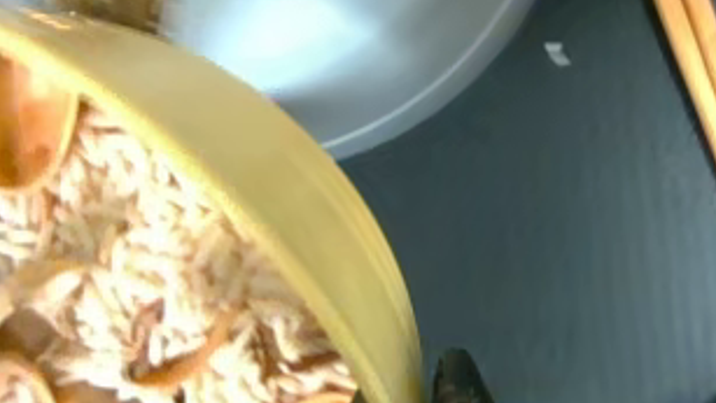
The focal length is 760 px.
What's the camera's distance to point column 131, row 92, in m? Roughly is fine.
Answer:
0.08 m
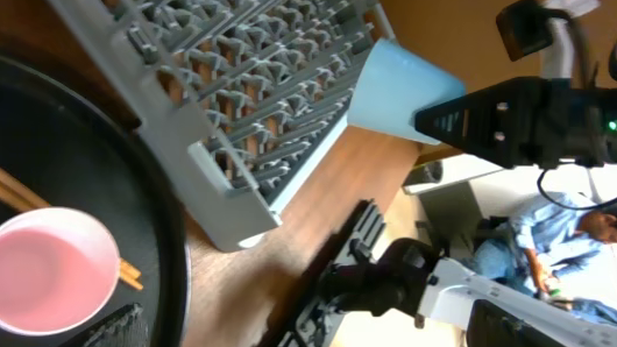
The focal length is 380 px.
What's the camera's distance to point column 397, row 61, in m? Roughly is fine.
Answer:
0.32 m
